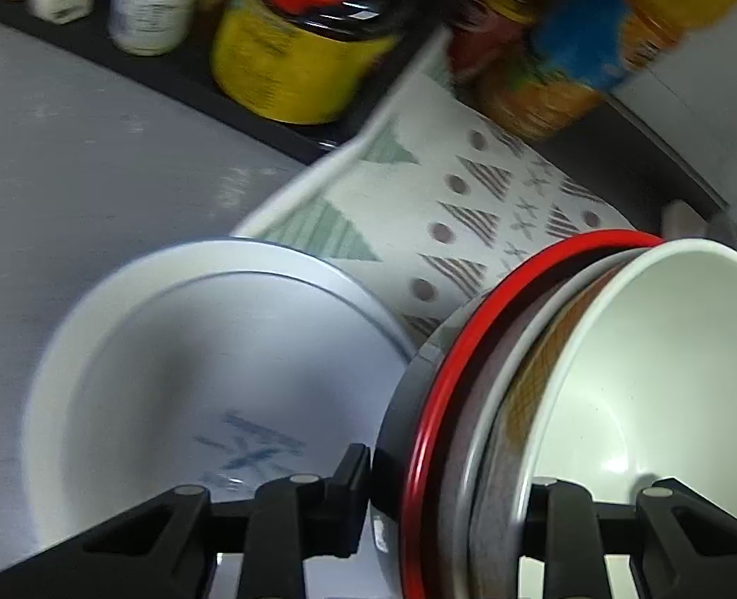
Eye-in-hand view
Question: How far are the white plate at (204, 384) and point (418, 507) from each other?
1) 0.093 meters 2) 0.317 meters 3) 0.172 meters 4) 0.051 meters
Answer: 3

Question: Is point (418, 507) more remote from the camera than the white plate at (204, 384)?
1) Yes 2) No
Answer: 2

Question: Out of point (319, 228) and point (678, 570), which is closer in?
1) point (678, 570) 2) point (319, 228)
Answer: 1

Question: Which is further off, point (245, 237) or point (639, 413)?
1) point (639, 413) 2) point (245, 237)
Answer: 2

